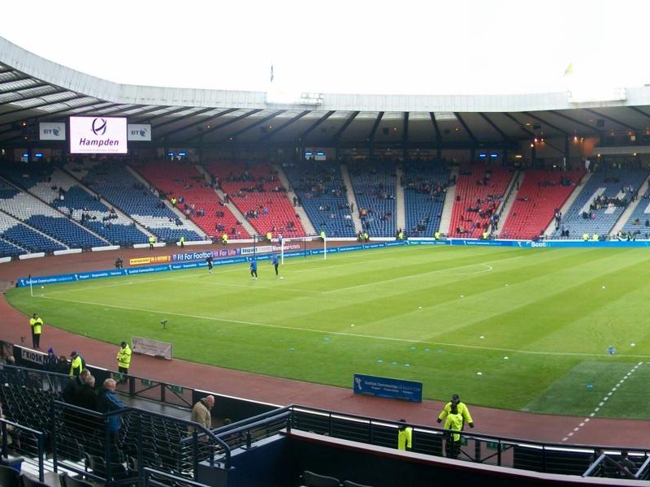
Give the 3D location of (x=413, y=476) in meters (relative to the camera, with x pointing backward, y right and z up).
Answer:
(-11.57, 1.25, -3.31)

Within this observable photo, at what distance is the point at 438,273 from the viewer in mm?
51144

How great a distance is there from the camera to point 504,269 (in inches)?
2101

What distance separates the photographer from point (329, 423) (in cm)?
1666

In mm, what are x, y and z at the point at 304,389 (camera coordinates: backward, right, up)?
(-24243, -619, -4338)

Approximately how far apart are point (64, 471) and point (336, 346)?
1918 cm

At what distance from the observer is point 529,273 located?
50226 mm

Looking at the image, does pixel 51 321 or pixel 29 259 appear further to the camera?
pixel 29 259

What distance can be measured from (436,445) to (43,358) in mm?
13947

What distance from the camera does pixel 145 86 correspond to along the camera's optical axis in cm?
6221

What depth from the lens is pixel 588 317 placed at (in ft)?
113

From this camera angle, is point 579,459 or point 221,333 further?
point 221,333

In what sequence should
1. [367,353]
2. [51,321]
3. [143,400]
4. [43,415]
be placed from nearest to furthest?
1. [43,415]
2. [143,400]
3. [367,353]
4. [51,321]

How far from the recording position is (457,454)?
16.0m

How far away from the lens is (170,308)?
39859 mm

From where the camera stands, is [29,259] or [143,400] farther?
[29,259]

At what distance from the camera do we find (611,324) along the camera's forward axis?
32927mm

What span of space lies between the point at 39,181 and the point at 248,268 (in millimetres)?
31901

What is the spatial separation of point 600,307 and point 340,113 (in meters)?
45.4

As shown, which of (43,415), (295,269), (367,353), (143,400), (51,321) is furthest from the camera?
(295,269)

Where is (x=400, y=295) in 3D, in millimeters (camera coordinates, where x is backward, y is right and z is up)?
(-42032, 3905, -2656)

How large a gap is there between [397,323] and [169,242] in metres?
46.0

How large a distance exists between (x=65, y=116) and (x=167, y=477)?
62510 millimetres
